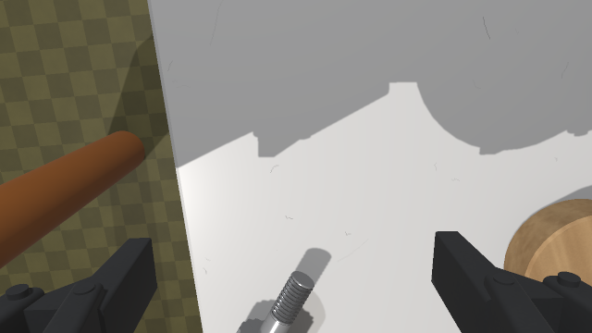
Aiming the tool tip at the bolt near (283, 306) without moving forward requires 0.00 metres to the left and 0.05 metres down.
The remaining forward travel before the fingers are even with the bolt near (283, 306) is 0.05 metres.
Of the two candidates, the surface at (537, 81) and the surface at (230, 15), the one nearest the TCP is the surface at (230, 15).
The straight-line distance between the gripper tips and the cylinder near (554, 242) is 0.12 metres.
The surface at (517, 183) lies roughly 0.12 metres from the fingertips.
